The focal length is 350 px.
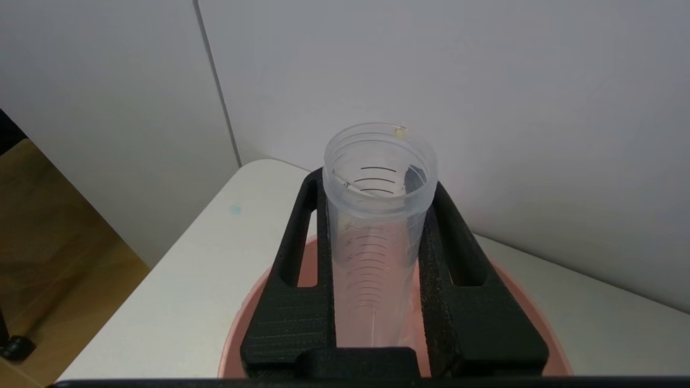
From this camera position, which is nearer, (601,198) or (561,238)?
(601,198)

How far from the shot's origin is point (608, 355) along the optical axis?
0.22 meters

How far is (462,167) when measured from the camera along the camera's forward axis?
23.4 centimetres

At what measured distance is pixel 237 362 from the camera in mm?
146

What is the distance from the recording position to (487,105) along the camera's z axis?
191mm

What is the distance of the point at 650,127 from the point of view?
16.7 cm

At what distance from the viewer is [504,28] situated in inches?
6.25

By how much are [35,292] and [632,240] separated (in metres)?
1.38

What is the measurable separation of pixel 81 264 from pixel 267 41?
1.19 m

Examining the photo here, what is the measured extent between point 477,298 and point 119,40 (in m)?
0.31

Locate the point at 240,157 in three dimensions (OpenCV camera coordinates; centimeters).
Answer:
(-9.6, -3.2, 33.1)

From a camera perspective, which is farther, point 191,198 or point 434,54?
point 191,198

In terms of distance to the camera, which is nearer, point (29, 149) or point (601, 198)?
point (601, 198)

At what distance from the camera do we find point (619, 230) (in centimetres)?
22.1

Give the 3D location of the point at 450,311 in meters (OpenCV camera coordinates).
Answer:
(0.023, 0.025, 0.071)

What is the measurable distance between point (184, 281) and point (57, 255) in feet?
3.80

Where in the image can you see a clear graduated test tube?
(375, 242)

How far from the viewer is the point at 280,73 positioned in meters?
0.23

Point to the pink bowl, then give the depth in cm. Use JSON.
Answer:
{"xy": [236, 324], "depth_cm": 15.1}
